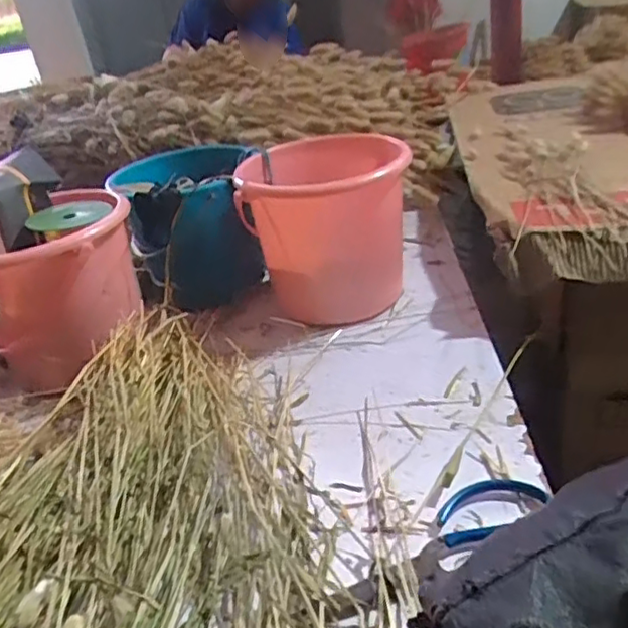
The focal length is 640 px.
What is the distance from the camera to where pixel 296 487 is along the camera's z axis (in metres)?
0.575

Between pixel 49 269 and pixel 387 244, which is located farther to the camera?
pixel 387 244

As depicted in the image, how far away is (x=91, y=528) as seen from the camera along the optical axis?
1.673 feet

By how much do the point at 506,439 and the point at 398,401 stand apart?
125mm

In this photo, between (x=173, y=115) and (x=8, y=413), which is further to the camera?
(x=173, y=115)

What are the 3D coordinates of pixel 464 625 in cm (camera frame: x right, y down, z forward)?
(6.4, 13.3, 27.4)

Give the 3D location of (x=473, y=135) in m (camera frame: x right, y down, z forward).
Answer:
(0.267, -0.299, 1.075)

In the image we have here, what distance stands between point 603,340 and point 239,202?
1.587 feet

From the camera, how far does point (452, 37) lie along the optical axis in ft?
5.345

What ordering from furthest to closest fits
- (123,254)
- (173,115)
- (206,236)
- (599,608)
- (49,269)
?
(173,115) > (206,236) > (123,254) > (49,269) > (599,608)

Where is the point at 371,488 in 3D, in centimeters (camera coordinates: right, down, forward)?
(5.1, 15.4, 56.6)

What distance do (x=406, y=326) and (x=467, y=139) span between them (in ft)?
1.426

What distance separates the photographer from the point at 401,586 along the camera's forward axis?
46.3cm

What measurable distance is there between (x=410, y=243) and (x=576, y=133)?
0.938 ft

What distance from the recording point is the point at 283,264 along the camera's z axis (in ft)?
2.707

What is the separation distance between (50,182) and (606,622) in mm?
710

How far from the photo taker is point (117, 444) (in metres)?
0.563

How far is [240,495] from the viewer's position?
56.4 centimetres

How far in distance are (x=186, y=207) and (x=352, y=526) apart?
46.6 centimetres

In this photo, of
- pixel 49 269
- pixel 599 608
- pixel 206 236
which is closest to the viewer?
pixel 599 608

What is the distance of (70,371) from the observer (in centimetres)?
75.7

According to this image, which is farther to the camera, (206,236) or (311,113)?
(311,113)

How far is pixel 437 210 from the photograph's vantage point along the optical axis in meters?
0.966
